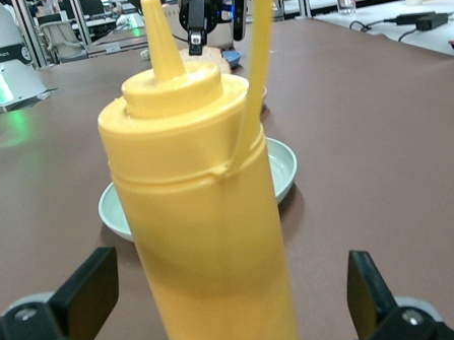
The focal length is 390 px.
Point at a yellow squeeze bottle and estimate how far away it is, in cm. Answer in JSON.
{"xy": [184, 140], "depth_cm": 12.6}
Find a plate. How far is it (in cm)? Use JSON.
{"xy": [283, 162], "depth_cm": 41.6}
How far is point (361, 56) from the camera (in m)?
0.890
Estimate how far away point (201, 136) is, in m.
0.128
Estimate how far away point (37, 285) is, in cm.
31.8
